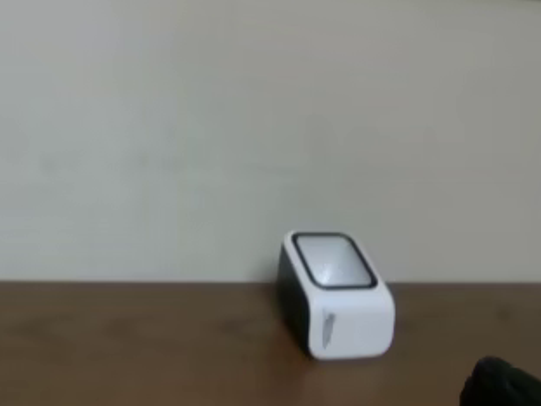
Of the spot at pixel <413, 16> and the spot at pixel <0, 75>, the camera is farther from the spot at pixel <413, 16>.
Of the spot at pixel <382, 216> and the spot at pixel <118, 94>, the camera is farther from the spot at pixel <382, 216>.
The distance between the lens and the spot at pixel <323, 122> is 62.9 centimetres.
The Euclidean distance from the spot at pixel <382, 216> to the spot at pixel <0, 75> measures 45.0 centimetres.
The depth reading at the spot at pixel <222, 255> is 64.3 centimetres.
